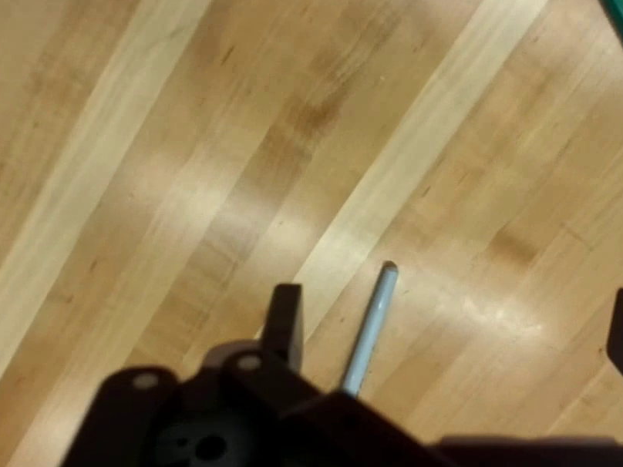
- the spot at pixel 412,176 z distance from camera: 29.5 cm
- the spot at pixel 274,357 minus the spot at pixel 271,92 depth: -16.5 cm
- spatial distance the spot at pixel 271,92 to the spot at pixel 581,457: 23.0 cm
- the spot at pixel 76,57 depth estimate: 27.7 cm
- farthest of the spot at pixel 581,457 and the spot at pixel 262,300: The spot at pixel 262,300
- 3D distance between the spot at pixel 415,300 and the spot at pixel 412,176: 7.1 cm
